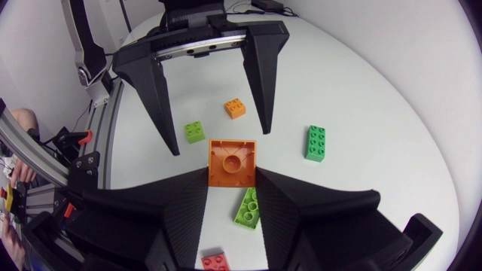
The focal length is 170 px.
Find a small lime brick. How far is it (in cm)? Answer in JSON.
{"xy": [195, 131], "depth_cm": 30.1}
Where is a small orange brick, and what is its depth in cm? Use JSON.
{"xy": [235, 108], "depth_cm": 32.7}
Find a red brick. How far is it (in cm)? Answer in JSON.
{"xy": [215, 260], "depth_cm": 17.1}
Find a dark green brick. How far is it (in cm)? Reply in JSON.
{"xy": [315, 141], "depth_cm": 27.1}
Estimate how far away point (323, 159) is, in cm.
27.3
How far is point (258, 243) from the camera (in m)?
0.199
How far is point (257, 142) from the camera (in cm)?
30.3
